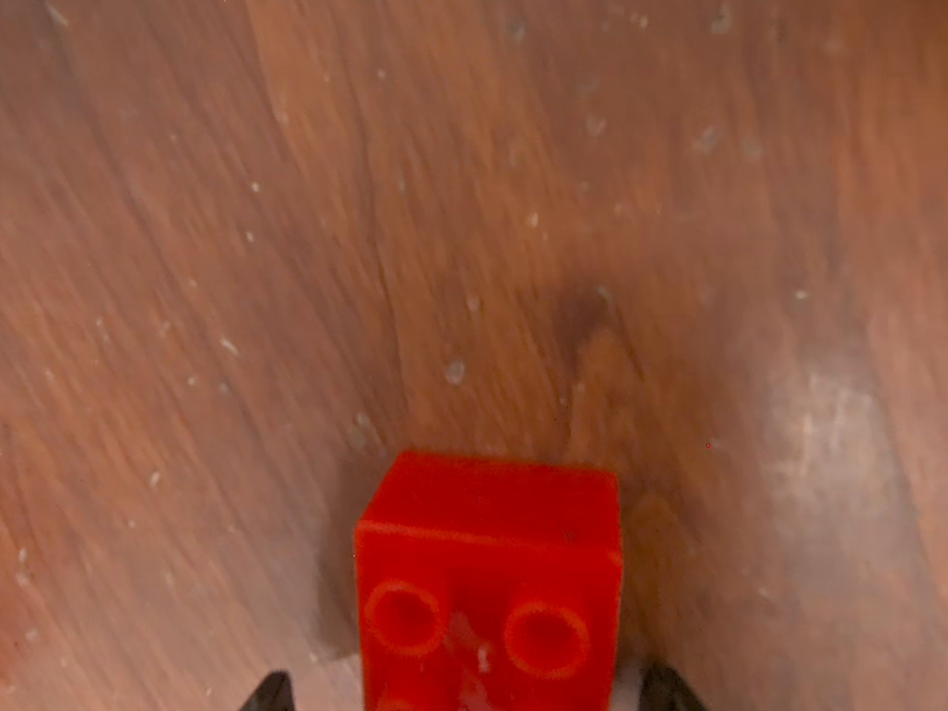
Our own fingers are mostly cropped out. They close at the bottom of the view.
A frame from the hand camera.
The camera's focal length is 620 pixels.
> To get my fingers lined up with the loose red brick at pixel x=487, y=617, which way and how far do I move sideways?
0.1 cm to the right
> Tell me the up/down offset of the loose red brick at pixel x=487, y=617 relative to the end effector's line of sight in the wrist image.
2.5 cm up
